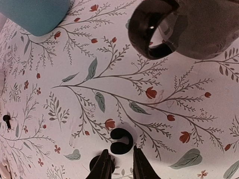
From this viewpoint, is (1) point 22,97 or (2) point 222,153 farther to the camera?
(1) point 22,97

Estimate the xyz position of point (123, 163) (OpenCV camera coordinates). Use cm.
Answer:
(0.4, 7.9, 11.8)

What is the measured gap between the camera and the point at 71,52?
16.3 cm

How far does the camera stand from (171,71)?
0.394ft

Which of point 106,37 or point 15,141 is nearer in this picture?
point 106,37

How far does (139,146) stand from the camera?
0.117 m

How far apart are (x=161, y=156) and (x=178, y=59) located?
0.327 feet

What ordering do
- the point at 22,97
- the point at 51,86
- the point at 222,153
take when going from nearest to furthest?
the point at 222,153
the point at 51,86
the point at 22,97

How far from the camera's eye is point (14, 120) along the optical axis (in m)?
0.187

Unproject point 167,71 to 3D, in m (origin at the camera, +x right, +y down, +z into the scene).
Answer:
(0.048, -0.018, 0.121)

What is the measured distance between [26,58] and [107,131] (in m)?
0.217

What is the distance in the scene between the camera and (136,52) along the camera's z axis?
135 mm

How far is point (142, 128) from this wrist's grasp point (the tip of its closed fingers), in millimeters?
36

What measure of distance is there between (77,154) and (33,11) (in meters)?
0.208

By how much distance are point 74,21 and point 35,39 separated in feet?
0.330

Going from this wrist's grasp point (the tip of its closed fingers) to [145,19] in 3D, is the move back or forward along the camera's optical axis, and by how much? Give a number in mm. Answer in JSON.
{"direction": "back", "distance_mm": 39}

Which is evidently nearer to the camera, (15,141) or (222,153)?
(222,153)

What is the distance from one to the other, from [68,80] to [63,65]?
0.026 m

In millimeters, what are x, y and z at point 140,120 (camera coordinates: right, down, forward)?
(20, 32, 121)

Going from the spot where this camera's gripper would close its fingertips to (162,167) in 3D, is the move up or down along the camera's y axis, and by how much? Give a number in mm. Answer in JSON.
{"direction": "down", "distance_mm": 26}

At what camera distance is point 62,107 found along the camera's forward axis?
15.2 centimetres

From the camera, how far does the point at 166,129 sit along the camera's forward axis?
11.2cm

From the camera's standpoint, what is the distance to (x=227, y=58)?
102mm

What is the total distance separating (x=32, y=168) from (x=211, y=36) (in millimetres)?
292

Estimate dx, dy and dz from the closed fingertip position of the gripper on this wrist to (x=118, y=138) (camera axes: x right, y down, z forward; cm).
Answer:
(-0.3, -0.3, 2.5)

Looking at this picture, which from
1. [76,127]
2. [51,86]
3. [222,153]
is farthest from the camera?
[51,86]

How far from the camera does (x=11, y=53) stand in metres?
0.235
